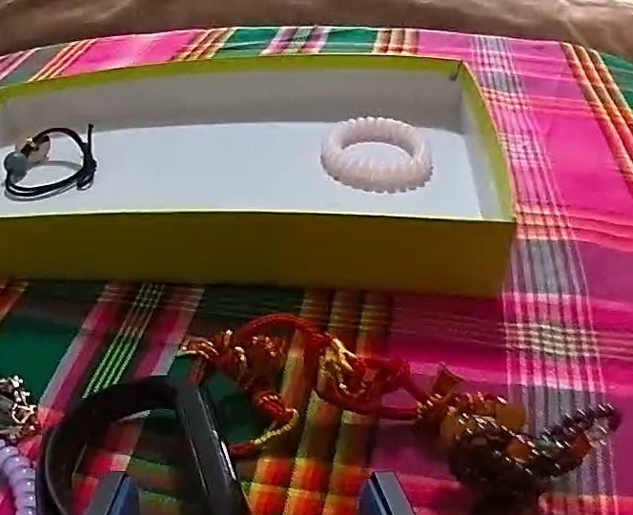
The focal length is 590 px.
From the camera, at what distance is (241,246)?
195 millimetres

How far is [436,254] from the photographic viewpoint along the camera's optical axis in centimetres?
18.9

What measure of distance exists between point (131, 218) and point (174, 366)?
0.171 ft

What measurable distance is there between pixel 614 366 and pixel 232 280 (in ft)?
0.445

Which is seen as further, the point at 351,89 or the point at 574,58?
the point at 574,58

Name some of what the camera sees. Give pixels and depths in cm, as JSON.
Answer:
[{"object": "plaid cloth", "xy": [611, 293], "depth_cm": 19.9}]

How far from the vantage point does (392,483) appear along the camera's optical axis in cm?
10.8

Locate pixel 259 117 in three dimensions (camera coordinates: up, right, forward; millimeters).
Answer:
(76, -29, 312)

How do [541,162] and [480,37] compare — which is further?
[480,37]

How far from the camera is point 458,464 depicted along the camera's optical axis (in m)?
0.141

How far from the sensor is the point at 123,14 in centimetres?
74.8

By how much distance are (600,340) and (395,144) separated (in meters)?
0.139

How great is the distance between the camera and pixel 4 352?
18.8cm

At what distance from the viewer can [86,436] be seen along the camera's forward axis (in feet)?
0.505

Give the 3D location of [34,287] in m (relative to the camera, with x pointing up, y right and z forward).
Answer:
(-0.010, -0.112, 0.215)

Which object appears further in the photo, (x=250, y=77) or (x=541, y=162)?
(x=250, y=77)

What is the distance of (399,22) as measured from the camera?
0.708 meters

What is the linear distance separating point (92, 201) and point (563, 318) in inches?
8.09
